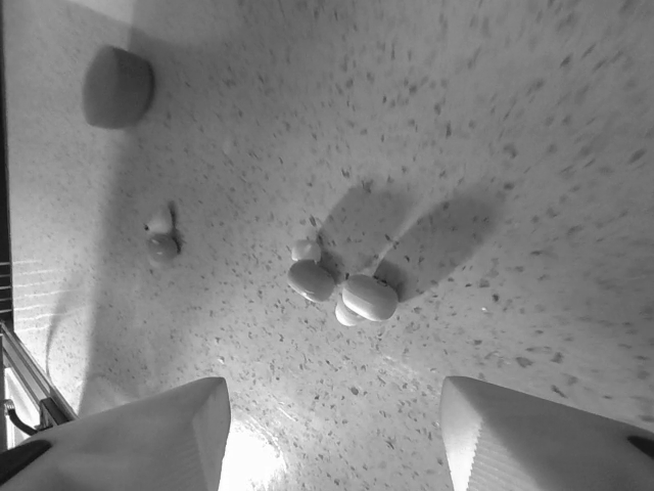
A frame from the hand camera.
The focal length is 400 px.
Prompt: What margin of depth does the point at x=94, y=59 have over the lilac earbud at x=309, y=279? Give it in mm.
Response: 89 millimeters.

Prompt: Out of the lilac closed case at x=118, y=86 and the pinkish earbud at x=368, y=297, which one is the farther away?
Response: The lilac closed case.

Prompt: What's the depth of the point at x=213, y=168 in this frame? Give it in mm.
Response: 221 millimeters.

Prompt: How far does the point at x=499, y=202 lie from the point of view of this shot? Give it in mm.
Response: 125 millimeters.

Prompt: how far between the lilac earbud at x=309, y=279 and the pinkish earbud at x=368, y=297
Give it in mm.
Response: 30 millimeters.

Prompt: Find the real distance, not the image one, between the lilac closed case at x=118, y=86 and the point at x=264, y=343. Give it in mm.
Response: 177 millimeters.

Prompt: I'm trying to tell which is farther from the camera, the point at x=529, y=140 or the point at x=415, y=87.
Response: The point at x=415, y=87.

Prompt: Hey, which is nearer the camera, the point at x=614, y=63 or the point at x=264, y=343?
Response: The point at x=614, y=63.

